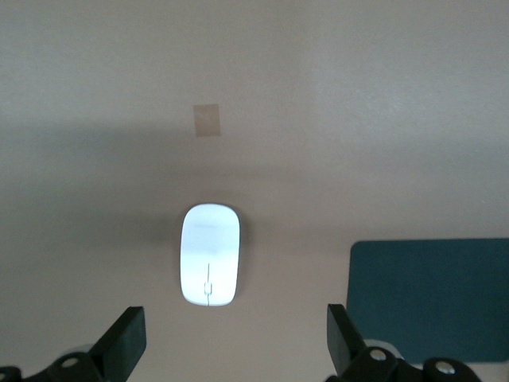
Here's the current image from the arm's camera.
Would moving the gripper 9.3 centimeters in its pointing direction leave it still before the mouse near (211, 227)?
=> Yes.
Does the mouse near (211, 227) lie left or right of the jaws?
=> left
